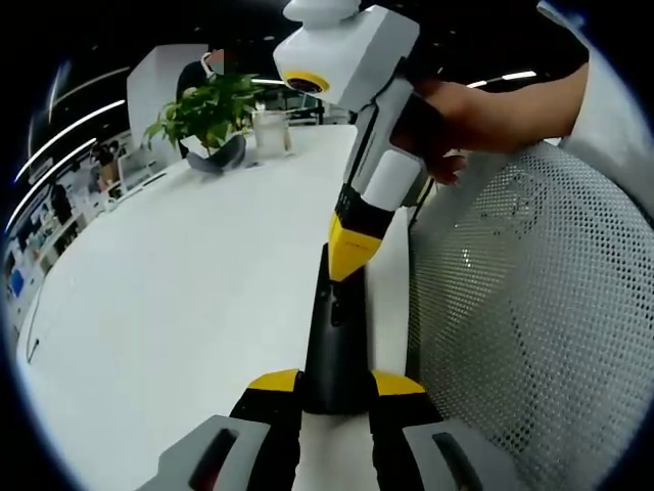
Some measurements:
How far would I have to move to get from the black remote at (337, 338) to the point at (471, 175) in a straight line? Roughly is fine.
18 cm
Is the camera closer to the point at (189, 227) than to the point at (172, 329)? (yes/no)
no
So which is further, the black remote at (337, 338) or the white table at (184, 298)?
the white table
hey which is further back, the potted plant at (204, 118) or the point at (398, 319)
the potted plant at (204, 118)
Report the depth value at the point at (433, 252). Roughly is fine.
19 cm
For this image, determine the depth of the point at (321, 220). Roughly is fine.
27 cm
